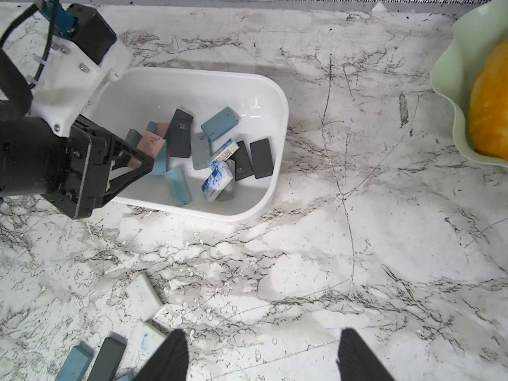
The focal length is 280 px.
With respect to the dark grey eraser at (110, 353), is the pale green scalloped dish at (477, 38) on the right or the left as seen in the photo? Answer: right
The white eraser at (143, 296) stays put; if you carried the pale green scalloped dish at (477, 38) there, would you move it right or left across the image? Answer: left
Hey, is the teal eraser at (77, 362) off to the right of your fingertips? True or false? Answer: False.
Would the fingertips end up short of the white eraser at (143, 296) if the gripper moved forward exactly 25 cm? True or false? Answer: False.
